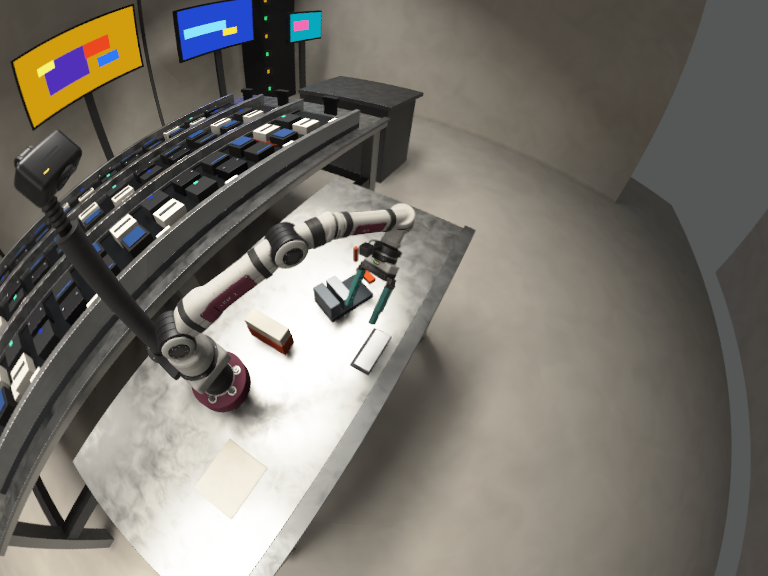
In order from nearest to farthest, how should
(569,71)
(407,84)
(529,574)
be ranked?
(529,574) < (569,71) < (407,84)

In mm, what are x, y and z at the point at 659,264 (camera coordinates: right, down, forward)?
(3483, -297, 2689)

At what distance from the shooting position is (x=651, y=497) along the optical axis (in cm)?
115.7

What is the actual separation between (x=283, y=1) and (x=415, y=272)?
5032 mm

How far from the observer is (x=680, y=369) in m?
1.80

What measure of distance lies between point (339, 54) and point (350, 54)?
0.21 meters

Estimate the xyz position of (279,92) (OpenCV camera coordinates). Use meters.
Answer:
(-0.763, -1.428, 1.796)

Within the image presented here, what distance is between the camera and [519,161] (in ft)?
11.72

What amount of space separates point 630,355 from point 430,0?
4.61 meters

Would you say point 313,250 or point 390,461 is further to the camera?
point 390,461

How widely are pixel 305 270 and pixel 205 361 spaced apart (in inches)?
20.23

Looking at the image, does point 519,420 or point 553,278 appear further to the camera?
point 553,278

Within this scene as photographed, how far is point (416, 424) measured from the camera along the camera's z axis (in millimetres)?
1524

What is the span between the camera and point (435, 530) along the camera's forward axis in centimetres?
116.9

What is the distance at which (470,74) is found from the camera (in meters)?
3.24

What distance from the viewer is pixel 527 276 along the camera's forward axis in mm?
2270

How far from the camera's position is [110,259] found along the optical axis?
32.51 inches

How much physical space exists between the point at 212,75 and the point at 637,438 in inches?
257.71

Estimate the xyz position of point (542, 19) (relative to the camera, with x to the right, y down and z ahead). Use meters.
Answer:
(1.893, -3.207, 2.226)

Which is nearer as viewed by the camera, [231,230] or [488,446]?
[231,230]

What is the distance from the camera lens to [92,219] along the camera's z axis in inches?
37.32

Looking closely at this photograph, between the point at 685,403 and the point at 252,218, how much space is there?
3.56 meters

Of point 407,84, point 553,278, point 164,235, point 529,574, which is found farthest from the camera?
point 407,84
